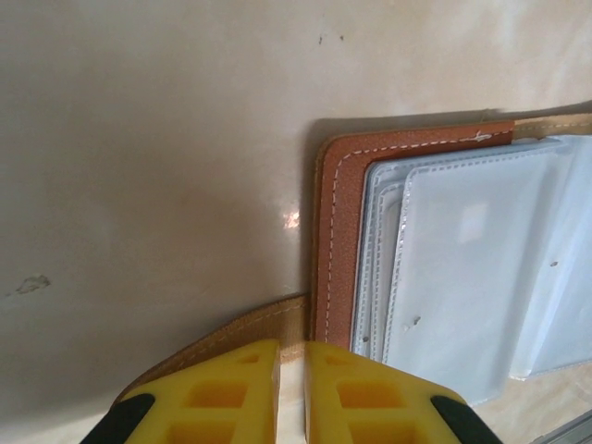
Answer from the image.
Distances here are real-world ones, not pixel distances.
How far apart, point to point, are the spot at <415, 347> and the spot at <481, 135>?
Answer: 63 millimetres
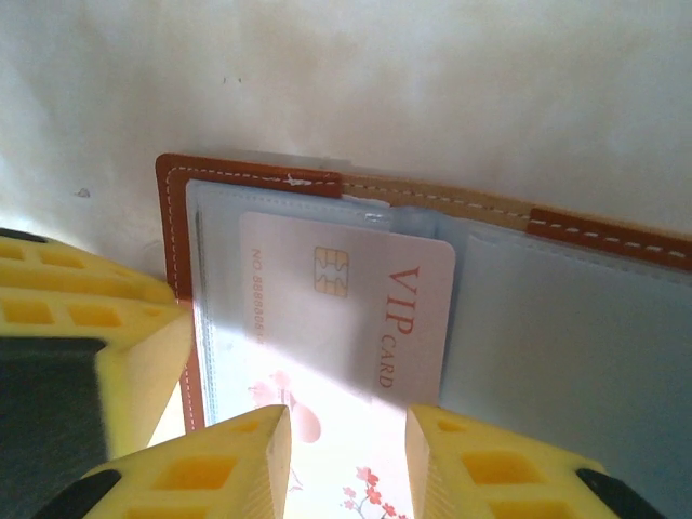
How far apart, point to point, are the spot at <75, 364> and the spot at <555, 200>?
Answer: 95 millimetres
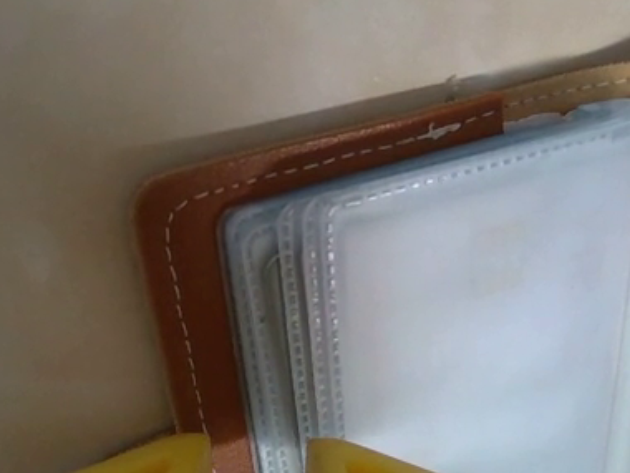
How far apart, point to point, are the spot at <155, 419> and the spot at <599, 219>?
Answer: 75 millimetres
